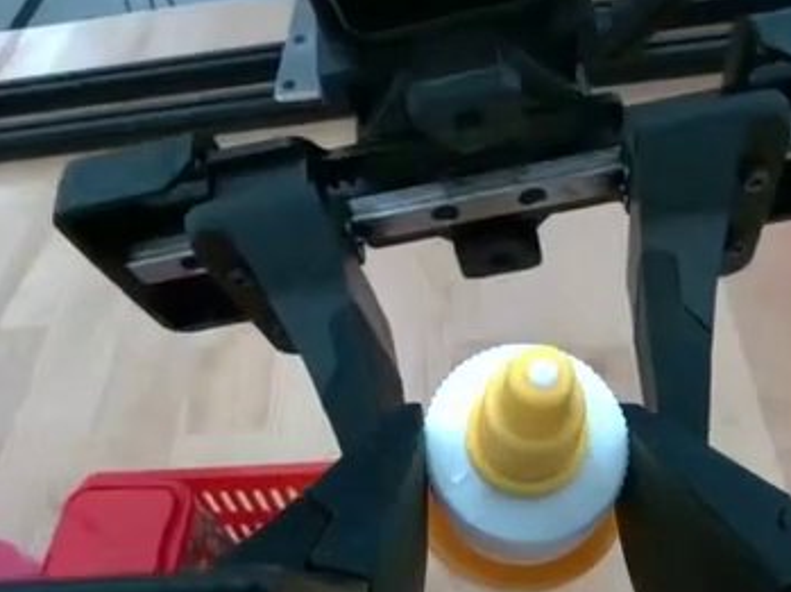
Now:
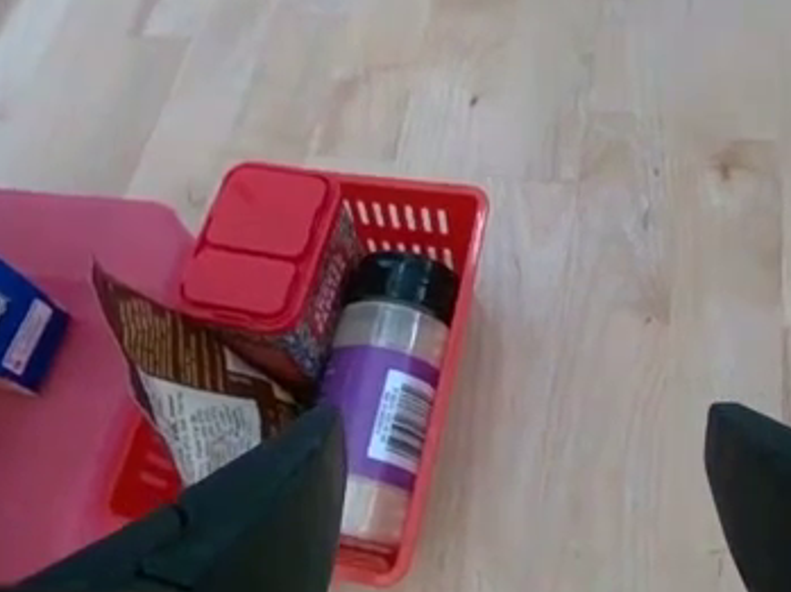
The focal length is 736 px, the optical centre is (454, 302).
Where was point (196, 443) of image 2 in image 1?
out of view
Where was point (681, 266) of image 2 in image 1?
hidden
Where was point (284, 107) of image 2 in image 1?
[148, 385]
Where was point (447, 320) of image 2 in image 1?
out of view
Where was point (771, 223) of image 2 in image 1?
hidden
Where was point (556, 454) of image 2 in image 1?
out of view
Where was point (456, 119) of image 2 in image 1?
hidden
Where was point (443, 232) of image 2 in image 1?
hidden
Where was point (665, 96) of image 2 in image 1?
[524, 317]
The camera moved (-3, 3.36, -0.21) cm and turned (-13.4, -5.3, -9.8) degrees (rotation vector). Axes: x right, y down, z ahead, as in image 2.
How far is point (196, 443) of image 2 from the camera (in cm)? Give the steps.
Same point in image 1: out of view, so can't triangulate
Estimated depth ≈ 23.3 cm
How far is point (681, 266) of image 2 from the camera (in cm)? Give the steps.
Same point in image 1: hidden, so can't triangulate
Estimated depth ≈ 32.9 cm
